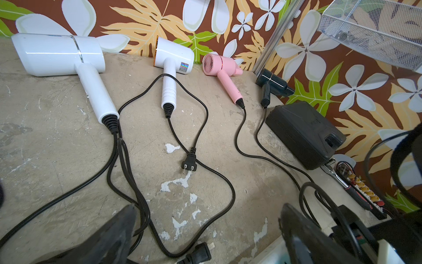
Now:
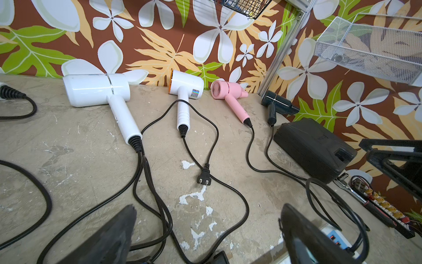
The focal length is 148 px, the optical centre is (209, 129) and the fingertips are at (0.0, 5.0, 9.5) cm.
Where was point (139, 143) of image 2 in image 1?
[115, 124]
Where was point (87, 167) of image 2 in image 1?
[50, 150]
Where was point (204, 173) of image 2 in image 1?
[190, 158]
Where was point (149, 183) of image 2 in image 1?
[124, 170]
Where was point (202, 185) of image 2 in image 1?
[187, 170]
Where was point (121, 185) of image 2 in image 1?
[93, 171]
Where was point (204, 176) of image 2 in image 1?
[189, 161]
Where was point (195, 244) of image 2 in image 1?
[176, 234]
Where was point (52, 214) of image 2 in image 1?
[4, 206]
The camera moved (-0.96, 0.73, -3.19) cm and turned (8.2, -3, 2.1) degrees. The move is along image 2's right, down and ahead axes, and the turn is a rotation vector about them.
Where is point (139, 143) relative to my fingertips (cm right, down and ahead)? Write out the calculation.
Same point in image 1: (115, 124)
Lens distortion: small
With the camera's turn undone = (115, 124) rotated by (-8.2, 3, -2.1) degrees = (125, 148)
Parallax in x = 125 - 139 = -14 px
Pixels from centre = 125 - 209 = -84 px
Depth = (focal length * move right - pixels from centre * move ahead) / parallax = (148 * (-0.96) - (-84) * (-3.19)) / (-14) = (-142.08 - 267.96) / (-14) = -410.04 / (-14) = 29.3 cm
Right of the camera ≈ -13.9 cm
Down from the camera ≈ 2.6 cm
From the fingertips = (right, down, depth) - fingertips = (-13.9, 2.6, 29.3) - (0.0, 5.0, 9.5) = (-13.9, -2.4, 19.8) cm
Would the fingertips close on that exact spot? no
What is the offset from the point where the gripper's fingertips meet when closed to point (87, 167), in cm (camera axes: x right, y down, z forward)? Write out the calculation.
Same point in image 1: (50, 150)
Lens distortion: small
With the camera's turn undone = (50, 150) rotated by (-8.2, 3, -2.1) degrees = (62, 176)
Parallax in x = 62 - 87 = -25 px
Pixels from centre = 62 - 209 = -147 px
Depth = (focal length * move right - pixels from centre * move ahead) / parallax = (148 * (-0.96) - (-147) * (-3.19)) / (-25) = (-142.08 - 468.93) / (-25) = -611.01 / (-25) = 24.4 cm
Right of the camera ≈ -20.2 cm
Down from the camera ≈ 5.8 cm
From the fingertips = (right, down, depth) - fingertips = (-20.2, 5.8, 24.4) - (0.0, 5.0, 9.5) = (-20.2, 0.8, 14.9) cm
Would the fingertips close on that exact spot? no
